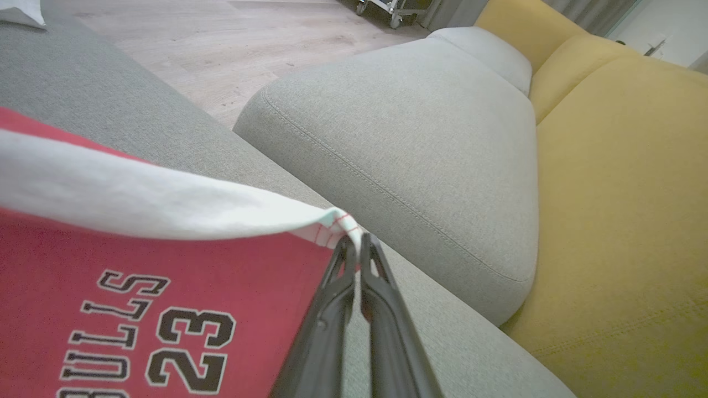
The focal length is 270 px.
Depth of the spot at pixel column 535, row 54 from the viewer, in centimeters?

I'd say 192.9 centimetres.

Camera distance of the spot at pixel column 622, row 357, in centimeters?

31.1 centimetres or so.

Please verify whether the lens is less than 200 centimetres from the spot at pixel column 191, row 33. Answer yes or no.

Yes.

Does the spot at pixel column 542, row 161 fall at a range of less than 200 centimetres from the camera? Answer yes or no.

Yes.

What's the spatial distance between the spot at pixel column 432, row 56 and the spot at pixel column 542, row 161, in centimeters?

They're about 45.3 centimetres apart.

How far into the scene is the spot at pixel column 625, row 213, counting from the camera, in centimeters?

Close to 39.0 centimetres.

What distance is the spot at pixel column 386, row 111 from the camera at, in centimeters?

The spot at pixel column 386, row 111 sits about 47.2 centimetres away.

